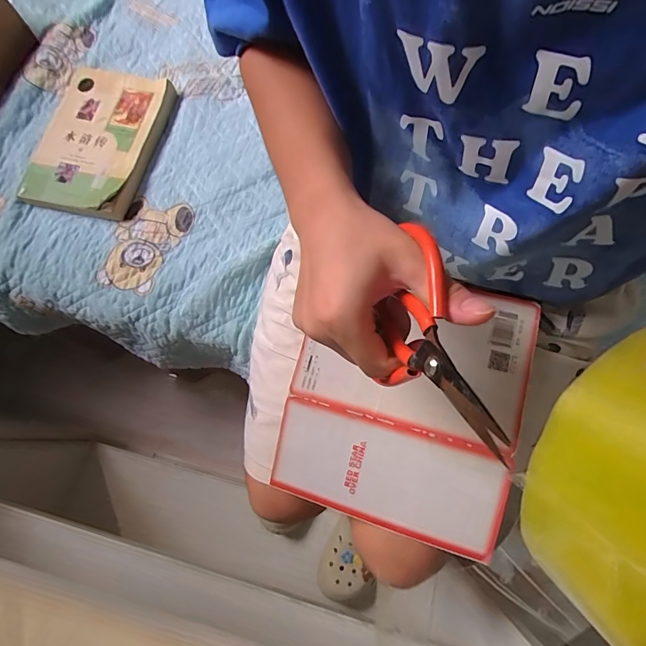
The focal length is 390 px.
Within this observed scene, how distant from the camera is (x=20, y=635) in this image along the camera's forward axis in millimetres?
249

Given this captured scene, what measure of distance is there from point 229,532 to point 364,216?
933 mm

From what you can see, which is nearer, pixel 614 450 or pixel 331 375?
pixel 614 450

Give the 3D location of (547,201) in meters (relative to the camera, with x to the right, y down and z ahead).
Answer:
(0.149, -0.080, 0.257)

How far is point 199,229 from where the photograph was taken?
0.58 meters

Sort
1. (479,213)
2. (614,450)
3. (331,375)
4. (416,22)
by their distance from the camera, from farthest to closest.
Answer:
(331,375) → (479,213) → (416,22) → (614,450)

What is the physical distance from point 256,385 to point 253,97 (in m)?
0.28

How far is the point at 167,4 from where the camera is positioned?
71.0 centimetres

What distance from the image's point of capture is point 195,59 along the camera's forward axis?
2.167 ft

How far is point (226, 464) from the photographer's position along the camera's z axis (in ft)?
3.35

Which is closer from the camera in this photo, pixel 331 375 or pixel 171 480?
pixel 331 375

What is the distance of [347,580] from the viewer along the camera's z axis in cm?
72.2

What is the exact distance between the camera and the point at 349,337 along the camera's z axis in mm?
224

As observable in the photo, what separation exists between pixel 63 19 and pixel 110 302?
533mm

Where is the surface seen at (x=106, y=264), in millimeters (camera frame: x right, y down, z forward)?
(-303, -82, 564)

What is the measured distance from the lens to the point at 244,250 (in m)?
0.55

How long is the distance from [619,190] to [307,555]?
0.86 m

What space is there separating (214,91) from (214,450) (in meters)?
0.81

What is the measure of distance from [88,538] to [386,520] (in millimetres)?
458

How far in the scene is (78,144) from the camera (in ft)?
2.00

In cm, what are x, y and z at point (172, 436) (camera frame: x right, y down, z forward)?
(-37.4, 28.5, 98.7)

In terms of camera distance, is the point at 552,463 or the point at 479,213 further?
the point at 479,213

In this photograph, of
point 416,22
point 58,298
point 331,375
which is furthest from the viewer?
point 58,298
